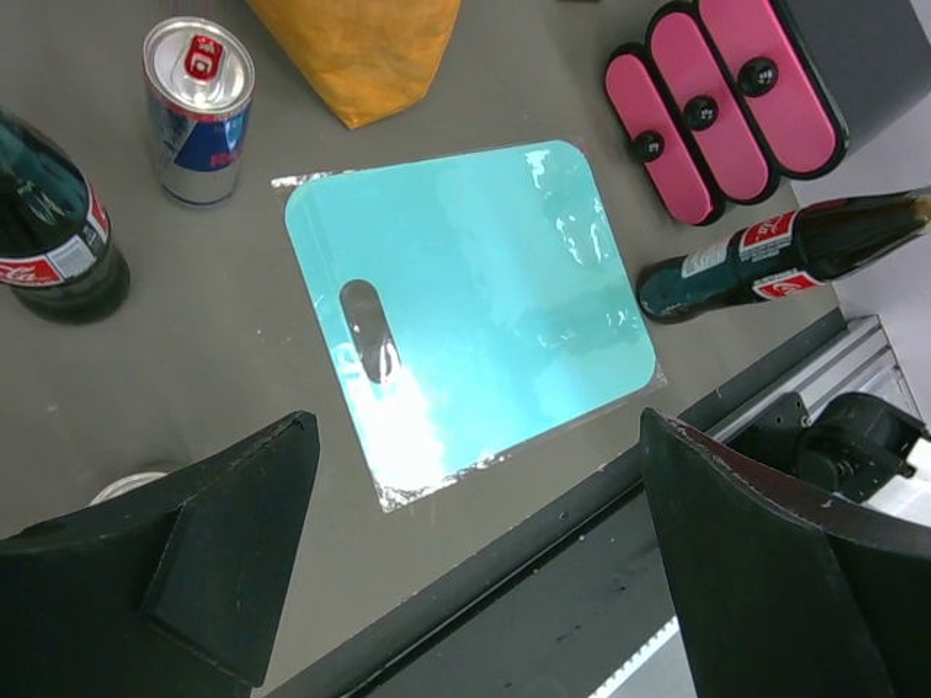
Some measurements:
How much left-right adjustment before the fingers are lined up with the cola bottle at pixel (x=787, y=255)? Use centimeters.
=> Right by 23.7 cm.
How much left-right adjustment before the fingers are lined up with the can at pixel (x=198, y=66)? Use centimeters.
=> Left by 14.2 cm.
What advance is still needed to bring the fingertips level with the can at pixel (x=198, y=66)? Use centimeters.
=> Approx. 21.0 cm.
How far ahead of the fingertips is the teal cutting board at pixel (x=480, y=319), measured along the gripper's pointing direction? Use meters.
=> Approx. 0.251 m.
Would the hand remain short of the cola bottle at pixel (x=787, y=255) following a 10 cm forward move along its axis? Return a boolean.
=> True
